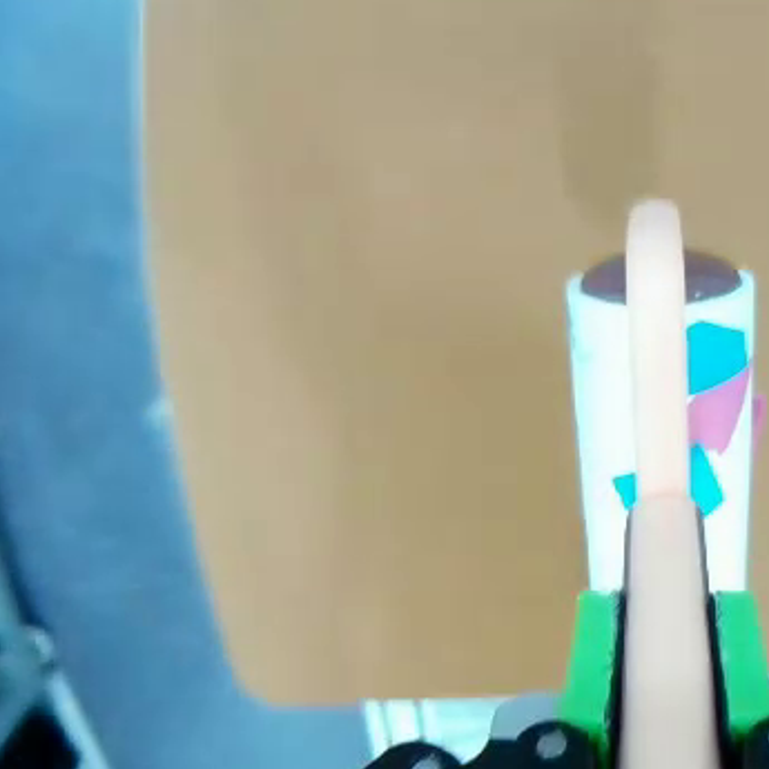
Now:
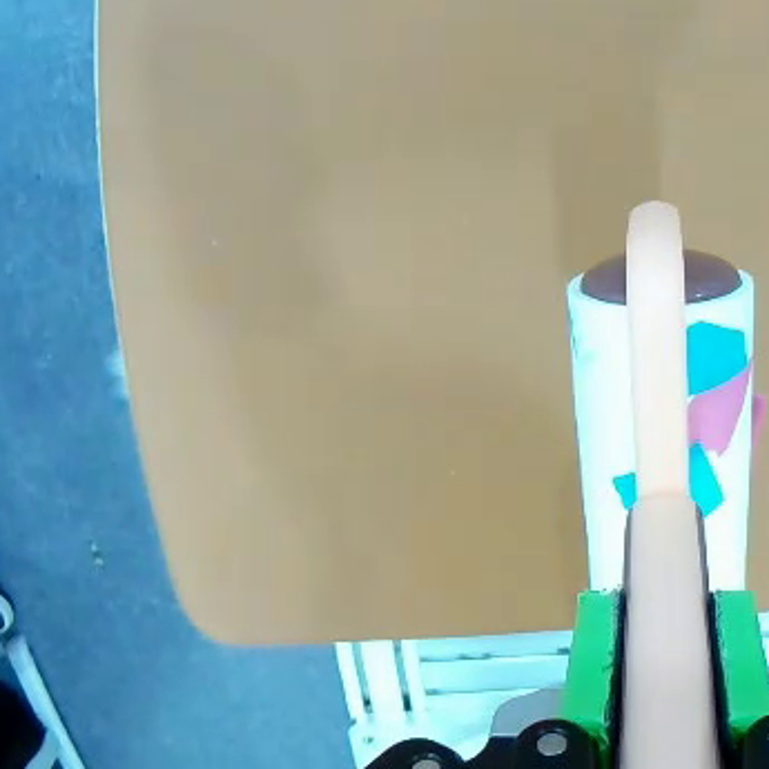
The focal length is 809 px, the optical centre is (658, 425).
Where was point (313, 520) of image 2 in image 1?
[351, 606]
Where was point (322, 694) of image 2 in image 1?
[348, 727]
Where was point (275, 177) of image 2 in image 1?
[313, 335]
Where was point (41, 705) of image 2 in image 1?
[77, 733]
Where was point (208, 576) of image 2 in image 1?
[263, 649]
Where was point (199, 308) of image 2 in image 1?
[254, 439]
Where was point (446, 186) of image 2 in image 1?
[454, 345]
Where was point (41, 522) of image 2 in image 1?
[81, 563]
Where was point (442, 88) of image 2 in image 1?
[448, 264]
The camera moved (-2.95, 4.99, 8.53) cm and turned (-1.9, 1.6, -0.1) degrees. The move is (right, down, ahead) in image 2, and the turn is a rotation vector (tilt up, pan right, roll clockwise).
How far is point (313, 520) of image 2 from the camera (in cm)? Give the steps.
In image 1: (351, 606)
Lens distortion: too large to triangulate
Estimated depth ≈ 39.0 cm
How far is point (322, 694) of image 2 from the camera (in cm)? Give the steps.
In image 1: (348, 727)
Lens distortion: too large to triangulate
Estimated depth ≈ 144.4 cm
